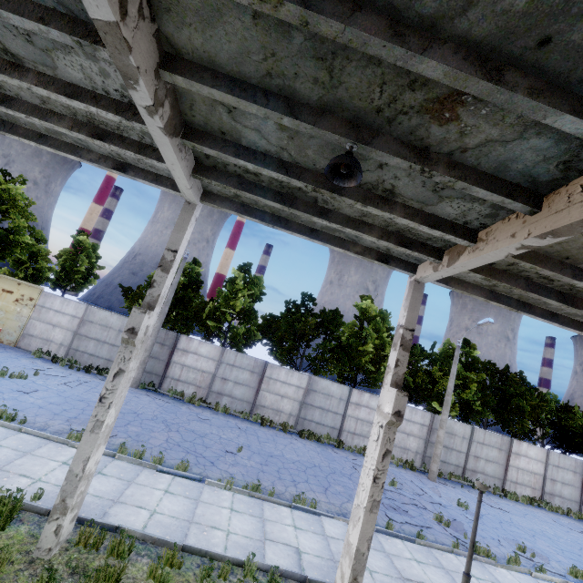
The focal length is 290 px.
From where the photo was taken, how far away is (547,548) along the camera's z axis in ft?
43.3

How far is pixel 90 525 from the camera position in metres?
6.45

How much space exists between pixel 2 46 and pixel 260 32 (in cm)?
463

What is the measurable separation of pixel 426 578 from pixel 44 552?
31.4 feet

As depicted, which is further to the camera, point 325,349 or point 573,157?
point 325,349

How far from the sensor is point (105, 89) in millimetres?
4922

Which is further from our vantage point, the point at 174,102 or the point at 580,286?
the point at 580,286

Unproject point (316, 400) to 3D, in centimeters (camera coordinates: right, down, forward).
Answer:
(168, 732, 1959)

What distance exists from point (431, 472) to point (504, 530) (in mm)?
4474

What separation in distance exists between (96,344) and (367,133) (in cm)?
2043

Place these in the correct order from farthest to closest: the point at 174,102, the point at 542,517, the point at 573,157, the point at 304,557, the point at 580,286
the point at 542,517, the point at 304,557, the point at 580,286, the point at 174,102, the point at 573,157

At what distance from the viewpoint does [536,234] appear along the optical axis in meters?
4.20

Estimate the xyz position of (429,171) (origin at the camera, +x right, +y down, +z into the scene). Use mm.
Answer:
(1968, -1708, 4156)

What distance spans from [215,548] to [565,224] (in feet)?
30.9

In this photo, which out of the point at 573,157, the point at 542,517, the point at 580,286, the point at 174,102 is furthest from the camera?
the point at 542,517

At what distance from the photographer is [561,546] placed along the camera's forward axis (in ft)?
46.2

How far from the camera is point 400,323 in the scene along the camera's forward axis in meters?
7.39

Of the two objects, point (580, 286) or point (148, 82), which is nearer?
point (148, 82)

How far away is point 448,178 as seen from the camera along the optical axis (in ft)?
13.7

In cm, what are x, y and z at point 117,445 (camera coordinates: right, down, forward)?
(-611, 543, 1026)

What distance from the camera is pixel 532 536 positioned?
14.1 meters

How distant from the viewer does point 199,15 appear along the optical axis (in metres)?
3.37

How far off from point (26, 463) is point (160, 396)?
974 cm
